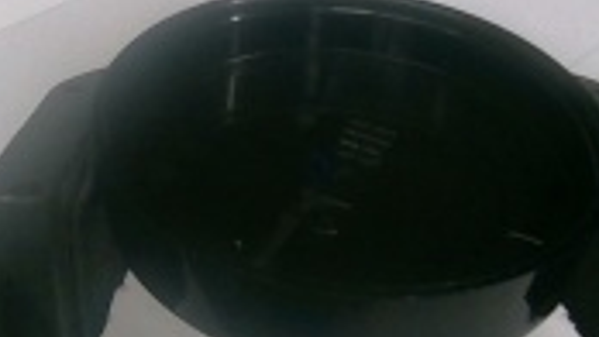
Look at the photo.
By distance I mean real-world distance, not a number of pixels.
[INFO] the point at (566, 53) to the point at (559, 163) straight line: 13 cm.
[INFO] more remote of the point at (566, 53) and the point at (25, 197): The point at (566, 53).
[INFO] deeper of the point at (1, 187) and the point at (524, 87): The point at (524, 87).
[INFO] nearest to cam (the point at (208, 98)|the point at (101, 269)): The point at (101, 269).
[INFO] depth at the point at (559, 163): 10 cm.
